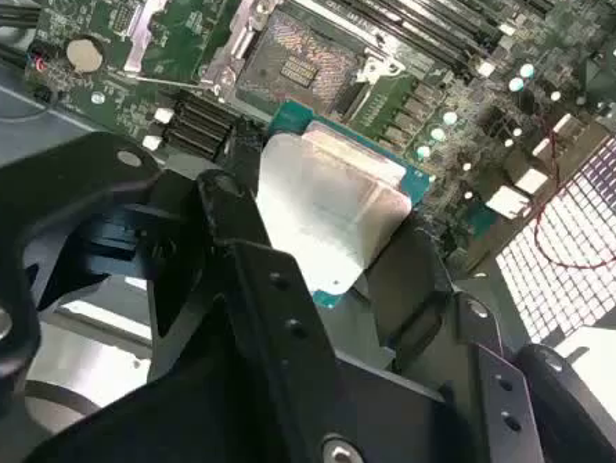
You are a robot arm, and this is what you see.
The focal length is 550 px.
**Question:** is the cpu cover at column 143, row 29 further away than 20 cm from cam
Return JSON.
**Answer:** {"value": true}

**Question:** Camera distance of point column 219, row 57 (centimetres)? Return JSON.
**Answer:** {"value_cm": 30}

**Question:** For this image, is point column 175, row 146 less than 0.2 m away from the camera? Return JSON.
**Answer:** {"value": false}

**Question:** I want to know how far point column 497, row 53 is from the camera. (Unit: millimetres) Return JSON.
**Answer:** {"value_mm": 296}

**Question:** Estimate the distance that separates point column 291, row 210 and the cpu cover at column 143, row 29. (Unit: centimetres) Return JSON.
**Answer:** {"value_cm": 17}

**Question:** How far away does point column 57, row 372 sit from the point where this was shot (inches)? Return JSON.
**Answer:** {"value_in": 15}

